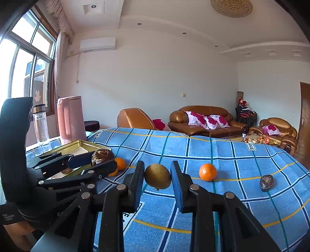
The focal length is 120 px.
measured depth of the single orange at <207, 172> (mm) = 252
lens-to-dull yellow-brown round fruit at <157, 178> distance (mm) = 108
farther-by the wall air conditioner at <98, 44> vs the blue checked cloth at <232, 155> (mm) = 1435
